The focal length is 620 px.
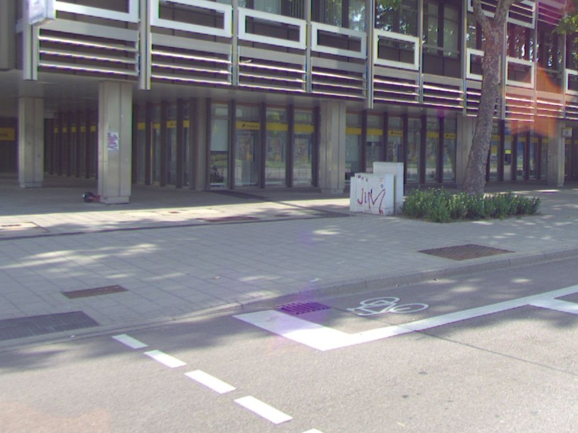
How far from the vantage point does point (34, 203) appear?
16663mm

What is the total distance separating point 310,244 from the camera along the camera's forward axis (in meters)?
10.6

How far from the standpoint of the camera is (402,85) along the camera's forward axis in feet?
72.8

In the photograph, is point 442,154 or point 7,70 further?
point 442,154

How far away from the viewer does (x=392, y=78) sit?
21.3 meters

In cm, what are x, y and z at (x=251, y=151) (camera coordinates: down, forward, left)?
(-248, 2475, 140)

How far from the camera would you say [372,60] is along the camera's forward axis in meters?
19.6

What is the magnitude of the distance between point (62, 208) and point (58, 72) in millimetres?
3100

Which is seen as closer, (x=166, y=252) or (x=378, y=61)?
(x=166, y=252)

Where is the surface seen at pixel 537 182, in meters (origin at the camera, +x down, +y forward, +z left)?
(-1.59, 30.07, -12.48)

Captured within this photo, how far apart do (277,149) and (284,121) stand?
3.65 feet

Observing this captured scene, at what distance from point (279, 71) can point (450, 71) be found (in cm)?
815

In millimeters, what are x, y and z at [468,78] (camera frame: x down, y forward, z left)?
(-5361, 24223, -7219)

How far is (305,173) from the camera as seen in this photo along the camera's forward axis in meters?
24.8

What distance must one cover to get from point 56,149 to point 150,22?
1850 cm

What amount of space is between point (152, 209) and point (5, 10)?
5.34m

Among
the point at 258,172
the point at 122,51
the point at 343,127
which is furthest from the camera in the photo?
the point at 343,127

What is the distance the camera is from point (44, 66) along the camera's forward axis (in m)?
15.1

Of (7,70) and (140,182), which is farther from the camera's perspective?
(140,182)

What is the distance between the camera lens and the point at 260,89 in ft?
61.0

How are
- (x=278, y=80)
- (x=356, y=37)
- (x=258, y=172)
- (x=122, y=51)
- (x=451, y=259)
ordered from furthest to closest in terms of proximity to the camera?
(x=258, y=172)
(x=356, y=37)
(x=278, y=80)
(x=122, y=51)
(x=451, y=259)

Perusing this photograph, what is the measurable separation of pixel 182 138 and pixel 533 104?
14.6m

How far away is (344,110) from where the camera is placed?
21.1m
